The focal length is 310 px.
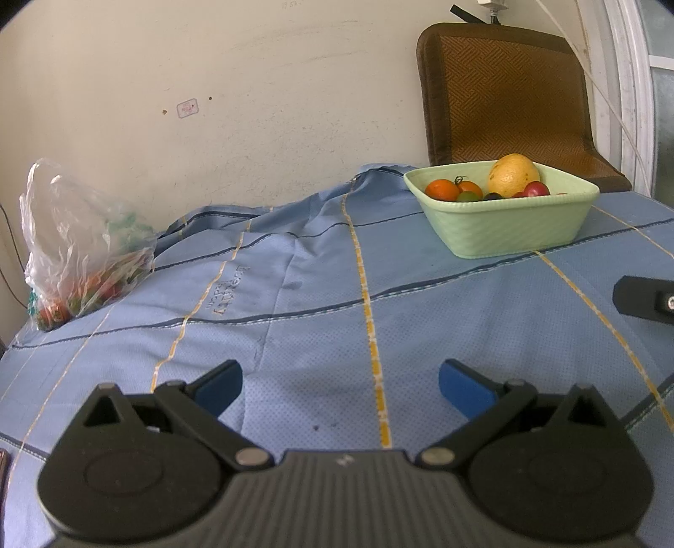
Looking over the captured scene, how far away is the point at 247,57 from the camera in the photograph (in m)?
0.336

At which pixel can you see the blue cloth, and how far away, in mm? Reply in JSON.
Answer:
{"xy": [320, 295], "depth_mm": 243}

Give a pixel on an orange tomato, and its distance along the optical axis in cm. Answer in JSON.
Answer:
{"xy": [441, 189], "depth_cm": 31.5}

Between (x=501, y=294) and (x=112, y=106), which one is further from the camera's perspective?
(x=112, y=106)

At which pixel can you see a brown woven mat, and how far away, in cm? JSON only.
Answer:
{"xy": [506, 93], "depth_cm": 37.4}

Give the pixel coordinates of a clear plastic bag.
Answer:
[80,240]

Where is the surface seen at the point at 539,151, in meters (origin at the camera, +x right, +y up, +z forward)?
(0.333, 0.236, 0.424)

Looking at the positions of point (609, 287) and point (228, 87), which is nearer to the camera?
point (609, 287)

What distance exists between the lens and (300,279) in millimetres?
272

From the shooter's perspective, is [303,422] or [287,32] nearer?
[303,422]

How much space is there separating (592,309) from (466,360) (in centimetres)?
10.2

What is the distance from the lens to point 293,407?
0.510 feet

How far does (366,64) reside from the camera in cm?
36.3

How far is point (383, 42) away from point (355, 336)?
41.5 cm

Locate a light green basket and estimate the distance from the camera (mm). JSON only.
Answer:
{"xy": [506, 224], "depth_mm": 216}

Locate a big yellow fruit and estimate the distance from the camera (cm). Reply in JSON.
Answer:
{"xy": [513, 174], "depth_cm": 28.1}

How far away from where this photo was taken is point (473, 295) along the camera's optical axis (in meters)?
0.203

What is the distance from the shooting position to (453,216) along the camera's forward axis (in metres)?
0.218

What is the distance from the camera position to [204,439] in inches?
2.48

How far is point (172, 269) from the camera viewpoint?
375mm

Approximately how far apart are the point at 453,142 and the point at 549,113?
211 millimetres

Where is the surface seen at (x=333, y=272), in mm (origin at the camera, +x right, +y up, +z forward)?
(-10, 15, 270)
